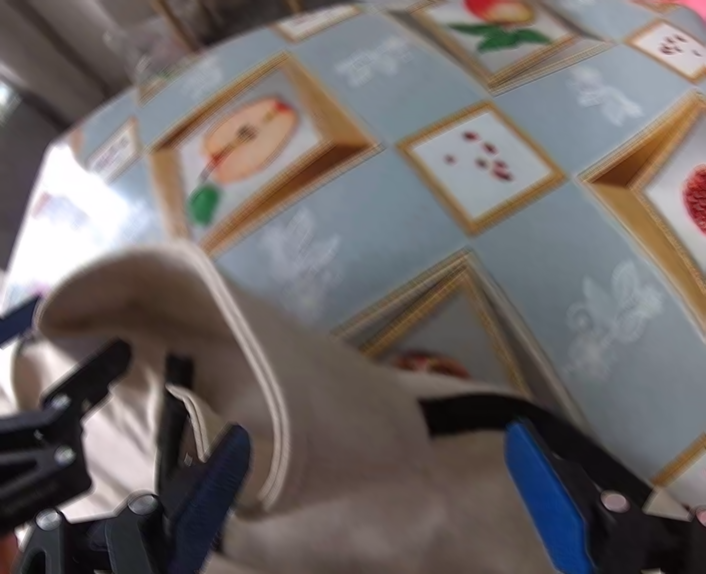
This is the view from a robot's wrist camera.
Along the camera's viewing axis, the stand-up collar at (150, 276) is 136 mm out.
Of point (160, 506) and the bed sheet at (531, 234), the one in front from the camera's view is point (160, 506).
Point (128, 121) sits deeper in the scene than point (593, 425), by 150 mm.
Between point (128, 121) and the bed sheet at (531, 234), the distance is 340 mm.
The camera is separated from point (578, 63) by 187 mm.
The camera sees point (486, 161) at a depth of 179 mm.
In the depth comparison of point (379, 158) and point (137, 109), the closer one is point (379, 158).
